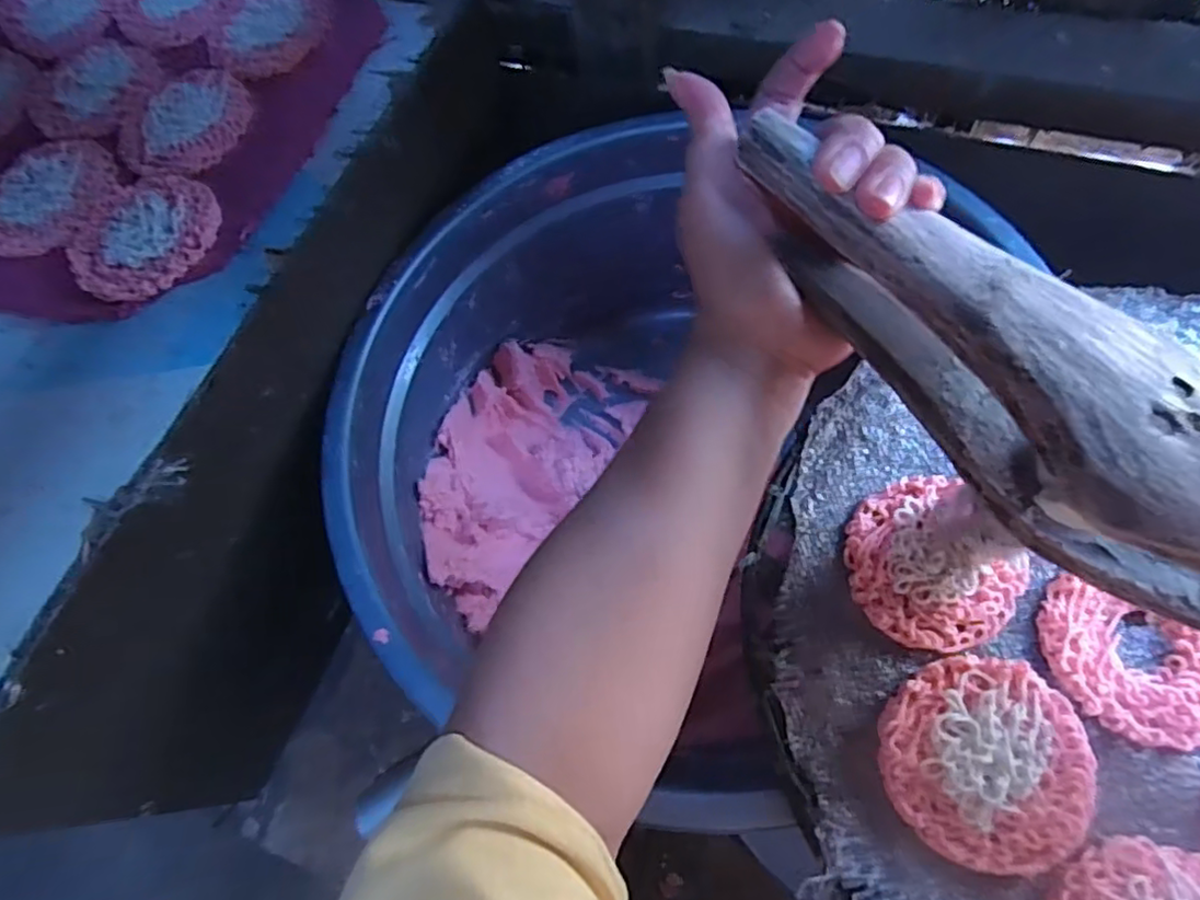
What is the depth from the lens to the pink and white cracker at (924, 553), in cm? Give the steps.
Edge pixels: (843, 564), (1030, 564)
True span across the view ≈ 8.4 cm
Span in the image = 1030 - 843 = 187 px
Focal length ≈ 670 px
Distance from the camera = focal length · true span / span in the image = 670 · 8.4 / 187 = 30.1 cm
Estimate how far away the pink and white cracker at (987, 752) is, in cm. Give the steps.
Edge pixels: (987, 657), (987, 874)
True span across the view ≈ 8.8 cm
Span in the image = 874 - 657 = 217 px
Distance from the camera = focal length · true span / span in the image = 670 · 8.8 / 217 = 27.2 cm
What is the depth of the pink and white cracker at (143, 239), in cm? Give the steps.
Edge pixels: (90, 295), (203, 182)
True span across the view ≈ 8.6 cm
Span in the image = √((203 - 90)² + (295 - 182)²) = 160 px
Distance from the camera = focal length · true span / span in the image = 670 · 8.6 / 160 = 36.0 cm
